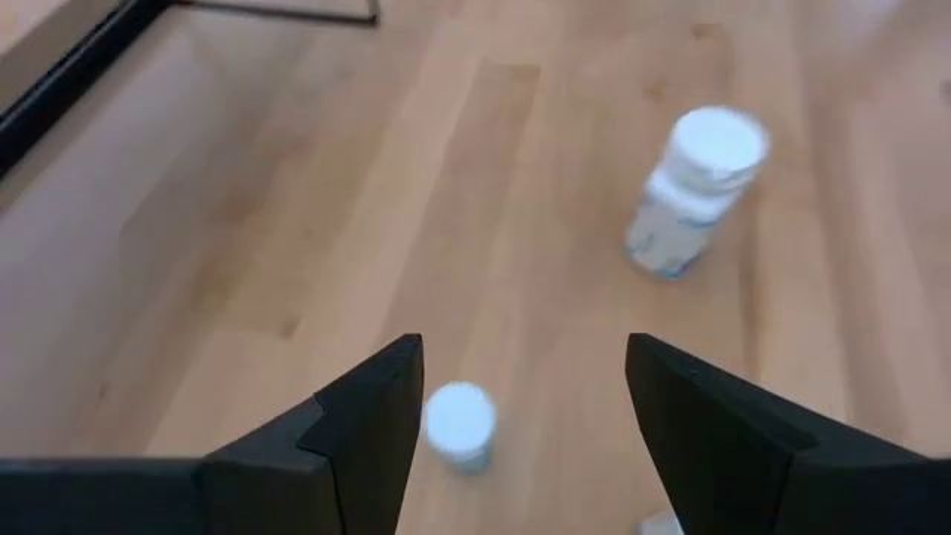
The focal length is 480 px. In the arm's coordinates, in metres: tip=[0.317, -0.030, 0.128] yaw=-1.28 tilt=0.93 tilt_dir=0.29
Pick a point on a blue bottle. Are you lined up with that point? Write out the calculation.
Blue bottle: pixel (459, 424)
Going straight down, the gripper lands at: (502, 472)
Error right in the picture ≈ -0.017 m
Error up in the picture ≈ 0.005 m
Picture right, in the arm's axes = (cos(yaw), sin(yaw)) = (cos(-1.28), sin(-1.28)) = (0.287, -0.958)
Picture up, in the arm's axes = (-sin(yaw), cos(yaw)) = (0.958, 0.287)
Move = error right · picture right + error up · picture up = -0.017 · (0.287, -0.958) + 0.005 · (0.958, 0.287) = (0.000, 0.018) m
New position = tip + move = (0.317, -0.030) + (0.000, 0.018) = (0.317, -0.012) m
Length of the move = √(0.000² + 0.018²) = 0.018 m
Lined up (within 0.02 m)? 0.018 < 0.02, so yes
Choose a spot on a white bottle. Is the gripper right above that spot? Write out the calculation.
White bottle: pixel (694, 189)
Going straight down, the gripper lands at: (502, 472)
Error right in the picture ≈ 0.086 m
Error up in the picture ≈ 0.103 m
Picture right, in the arm's axes = (cos(yaw), sin(yaw)) = (cos(-1.28), sin(-1.28)) = (0.287, -0.958)
Picture up, in the arm's axes = (-sin(yaw), cos(yaw)) = (0.958, 0.287)
Move = error right · picture right + error up · picture up = 0.086 · (0.287, -0.958) + 0.103 · (0.958, 0.287) = (0.123, -0.053) m
New position = tip + move = (0.317, -0.030) + (0.123, -0.053) = (0.440, -0.083) m
Length of the move = √(0.123² + (-0.053)²) = 0.134 m
Lined up (within 0.02 m)? 0.134 ≥ 0.02, so no
